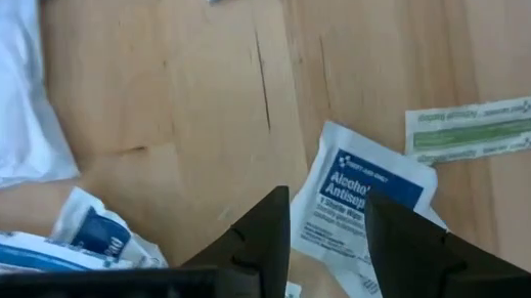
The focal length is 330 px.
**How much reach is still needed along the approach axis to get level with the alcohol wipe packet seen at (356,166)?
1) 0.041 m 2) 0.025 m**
2) 0.025 m

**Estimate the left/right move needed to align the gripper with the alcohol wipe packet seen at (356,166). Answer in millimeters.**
Right: 12 mm

